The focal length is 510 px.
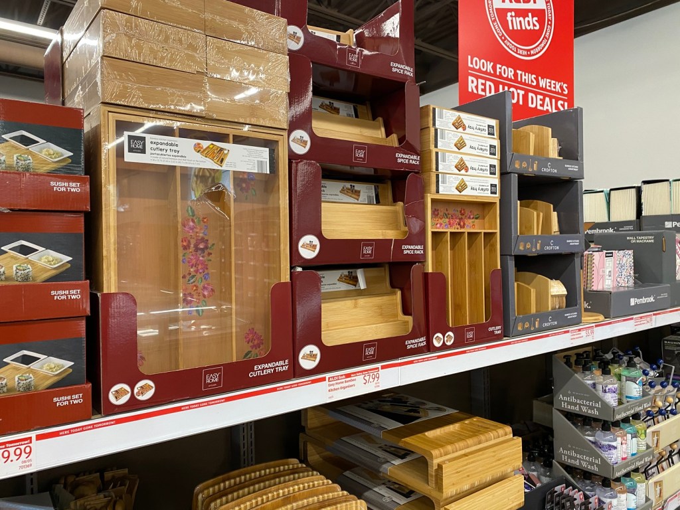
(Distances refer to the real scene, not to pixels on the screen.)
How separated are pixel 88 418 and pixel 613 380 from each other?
1.99 metres

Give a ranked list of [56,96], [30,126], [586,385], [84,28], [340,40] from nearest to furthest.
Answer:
[30,126] < [84,28] < [56,96] < [340,40] < [586,385]

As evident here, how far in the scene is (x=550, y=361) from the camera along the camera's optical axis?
2818mm

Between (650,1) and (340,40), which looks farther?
(650,1)

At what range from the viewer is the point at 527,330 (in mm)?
1700

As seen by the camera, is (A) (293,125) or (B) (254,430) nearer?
(A) (293,125)

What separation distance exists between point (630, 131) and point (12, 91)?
7.03 m

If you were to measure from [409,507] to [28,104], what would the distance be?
135 centimetres

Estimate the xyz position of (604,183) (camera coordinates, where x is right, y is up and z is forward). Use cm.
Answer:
(260, 70, 498)

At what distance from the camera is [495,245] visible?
5.41 feet

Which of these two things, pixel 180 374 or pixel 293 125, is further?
pixel 293 125

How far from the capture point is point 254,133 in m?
1.10

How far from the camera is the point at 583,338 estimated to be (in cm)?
189

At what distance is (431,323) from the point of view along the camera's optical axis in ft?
4.63

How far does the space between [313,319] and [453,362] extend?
50 cm

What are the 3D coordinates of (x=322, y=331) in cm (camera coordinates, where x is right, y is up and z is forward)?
(-5, -20, 130)

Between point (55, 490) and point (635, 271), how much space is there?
254 cm

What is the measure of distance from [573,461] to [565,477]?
0.41 ft

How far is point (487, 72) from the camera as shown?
2188 millimetres

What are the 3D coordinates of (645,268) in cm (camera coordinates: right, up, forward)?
(147, -7, 244)

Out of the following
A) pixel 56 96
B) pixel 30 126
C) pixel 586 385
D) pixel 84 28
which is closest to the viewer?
pixel 30 126

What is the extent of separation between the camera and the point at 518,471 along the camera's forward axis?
2.00 meters

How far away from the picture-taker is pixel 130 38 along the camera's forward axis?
95 cm
